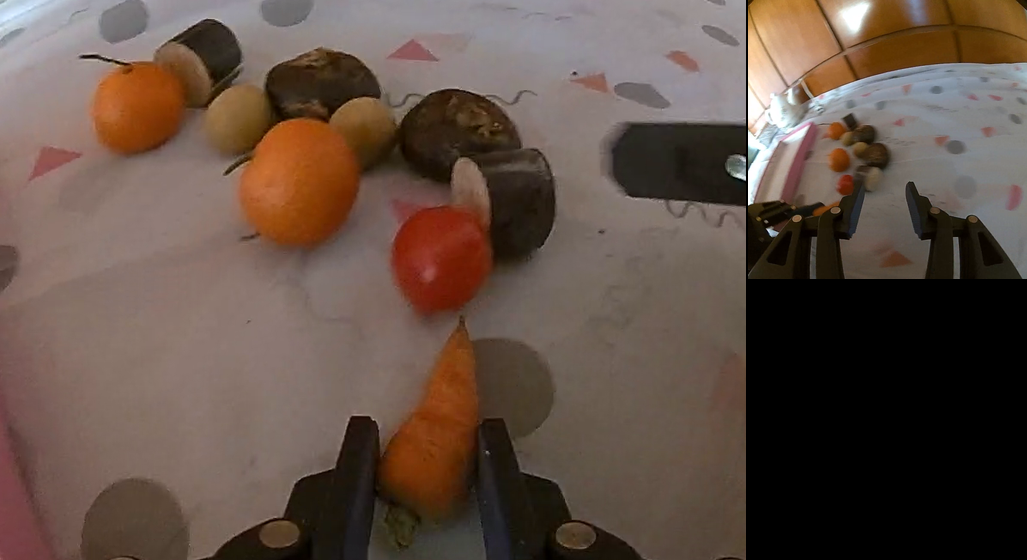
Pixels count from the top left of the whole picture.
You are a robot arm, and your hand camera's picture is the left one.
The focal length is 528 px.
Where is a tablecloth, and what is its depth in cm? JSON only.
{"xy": [642, 382], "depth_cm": 14.2}
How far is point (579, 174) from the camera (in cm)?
19.7
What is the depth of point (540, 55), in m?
0.26
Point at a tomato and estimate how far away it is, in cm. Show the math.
Location: (441, 258)
Edges: (431, 207), (451, 312)
Size in the image = sqrt((451 - 431)**2 + (312 - 207)**2) = 107 px
Physical size ~ 3.0 cm
Depth = focal length * physical size / size in the image = 528 * 3.0 / 107 = 14.8 cm
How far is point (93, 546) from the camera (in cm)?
10.1
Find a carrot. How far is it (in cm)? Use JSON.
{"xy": [433, 437], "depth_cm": 11.0}
